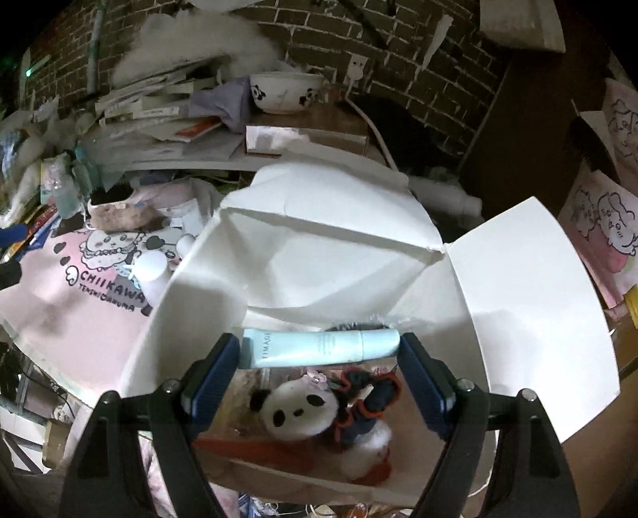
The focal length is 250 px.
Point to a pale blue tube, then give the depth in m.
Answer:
[319, 348], 0.121 m

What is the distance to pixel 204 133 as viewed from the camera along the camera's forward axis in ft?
0.96

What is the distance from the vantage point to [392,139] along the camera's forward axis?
1.120 ft

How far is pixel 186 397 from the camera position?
0.210 feet

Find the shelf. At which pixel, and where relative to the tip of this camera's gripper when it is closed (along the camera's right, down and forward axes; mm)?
(223, 163), offset (-124, -174, 151)

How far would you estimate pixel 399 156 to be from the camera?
1.253 feet

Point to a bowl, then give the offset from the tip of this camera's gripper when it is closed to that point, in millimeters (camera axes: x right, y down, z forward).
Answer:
(285, 92), offset (-44, -268, 127)

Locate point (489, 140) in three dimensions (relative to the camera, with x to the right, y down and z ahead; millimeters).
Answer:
(417, -314, 427)

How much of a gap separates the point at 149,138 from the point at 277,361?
385 millimetres

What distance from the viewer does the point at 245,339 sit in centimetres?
12.1

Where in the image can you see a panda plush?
(299,411)

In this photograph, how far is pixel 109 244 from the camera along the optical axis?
0.824 feet

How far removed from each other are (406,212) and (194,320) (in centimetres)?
15.7

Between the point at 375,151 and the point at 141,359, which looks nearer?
the point at 141,359

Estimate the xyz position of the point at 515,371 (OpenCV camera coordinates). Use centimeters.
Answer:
(9.2, 4.8, 7.9)

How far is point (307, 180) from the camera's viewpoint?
0.17 metres

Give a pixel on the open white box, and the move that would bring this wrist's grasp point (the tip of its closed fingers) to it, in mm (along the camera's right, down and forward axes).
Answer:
(518, 287), offset (101, -27, -36)

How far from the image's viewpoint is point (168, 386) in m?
0.07

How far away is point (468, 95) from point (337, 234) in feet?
2.07

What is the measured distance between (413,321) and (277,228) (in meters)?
0.12

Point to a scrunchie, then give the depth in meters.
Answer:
(367, 399), 0.152 meters

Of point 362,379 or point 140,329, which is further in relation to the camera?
point 140,329

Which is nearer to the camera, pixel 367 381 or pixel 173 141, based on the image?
pixel 367 381
